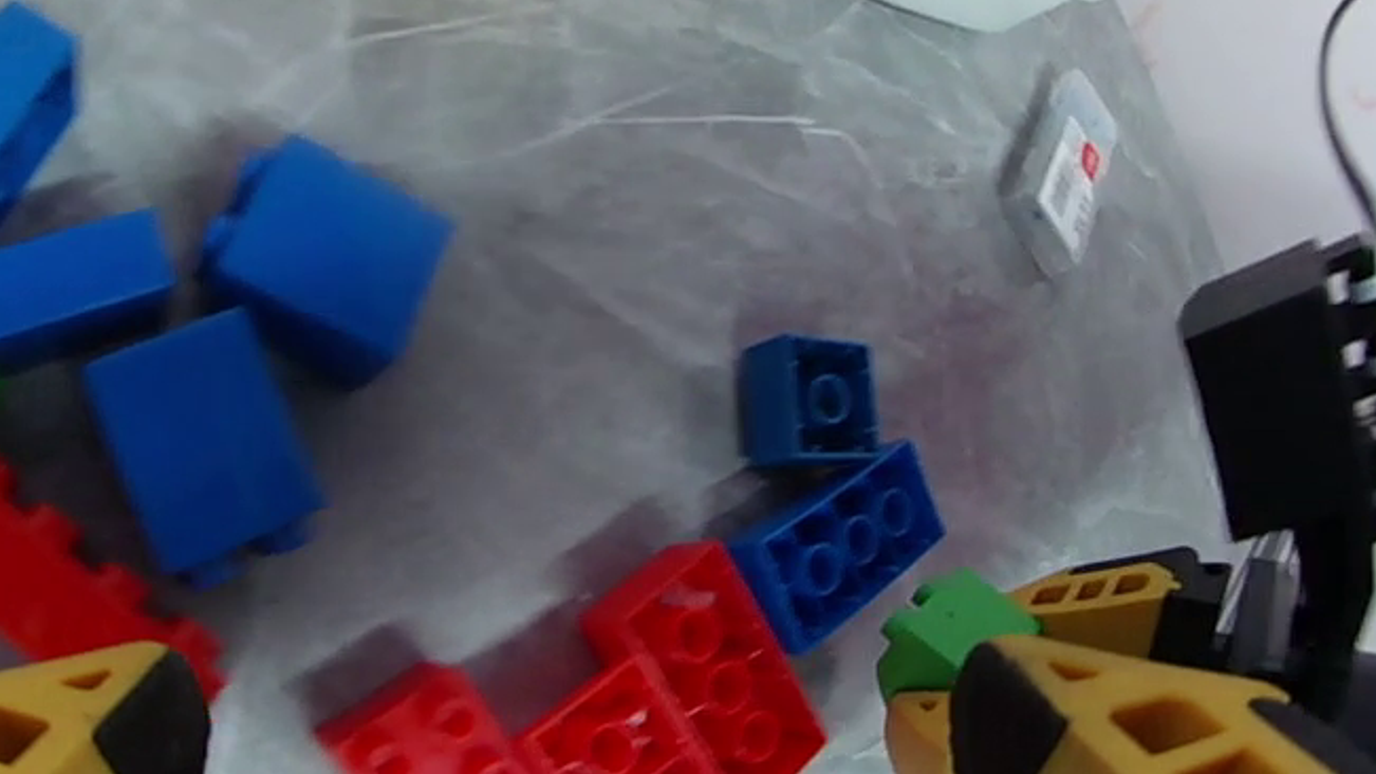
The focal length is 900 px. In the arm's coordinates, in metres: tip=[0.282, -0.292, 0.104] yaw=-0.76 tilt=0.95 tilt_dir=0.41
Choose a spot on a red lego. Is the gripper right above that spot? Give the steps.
Red lego: pixel (1, 555)
Spot straight below the gripper: (366, 647)
Offset right in the image: about -0.074 m
Offset up in the image: about 0.010 m
Image right, in the arm's axes = (cos(yaw), sin(yaw)) = (cos(-0.76), sin(-0.76)) = (0.725, -0.689)
Image up, in the arm's axes = (-sin(yaw), cos(yaw)) = (0.689, 0.725)
Move = offset right * image right + offset up * image up = -0.074 * (0.725, -0.689) + 0.010 * (0.689, 0.725) = (-0.047, 0.058) m
Target = tip + move = (0.282, -0.292) + (-0.047, 0.058) = (0.235, -0.234) m
Distance to move = sqrt((-0.047)^2 + 0.058^2) = 0.075 m
Lined up (within 0.02 m)? 0.075 >= 0.02, so no
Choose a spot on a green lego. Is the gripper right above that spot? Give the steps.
Green lego: pixel (958, 614)
Spot straight below the gripper: (366, 647)
Offset right in the image: about 0.125 m
Offset up in the image: about 0.002 m
Image right, in the arm's axes = (cos(yaw), sin(yaw)) = (cos(-0.76), sin(-0.76)) = (0.725, -0.689)
Image up, in the arm's axes = (-sin(yaw), cos(yaw)) = (0.689, 0.725)
Move = offset right * image right + offset up * image up = 0.125 * (0.725, -0.689) + 0.002 * (0.689, 0.725) = (0.092, -0.085) m
Target = tip + move = (0.282, -0.292) + (0.092, -0.085) = (0.374, -0.377) m
Distance to move = sqrt(0.092^2 + (-0.085)^2) = 0.125 m
Lined up (within 0.02 m)? 0.125 >= 0.02, so no
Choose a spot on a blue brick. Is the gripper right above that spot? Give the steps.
Blue brick: pixel (840, 546)
Spot straight below the gripper: (366, 647)
Offset right in the image: about 0.114 m
Offset up in the image: about 0.023 m
Image right, in the arm's axes = (cos(yaw), sin(yaw)) = (cos(-0.76), sin(-0.76)) = (0.725, -0.689)
Image up, in the arm's axes = (-sin(yaw), cos(yaw)) = (0.689, 0.725)
Move = offset right * image right + offset up * image up = 0.114 * (0.725, -0.689) + 0.023 * (0.689, 0.725) = (0.098, -0.062) m
Target = tip + move = (0.282, -0.292) + (0.098, -0.062) = (0.380, -0.354) m
Distance to move = sqrt(0.098^2 + (-0.062)^2) = 0.116 m
Lined up (within 0.02 m)? 0.116 >= 0.02, so no
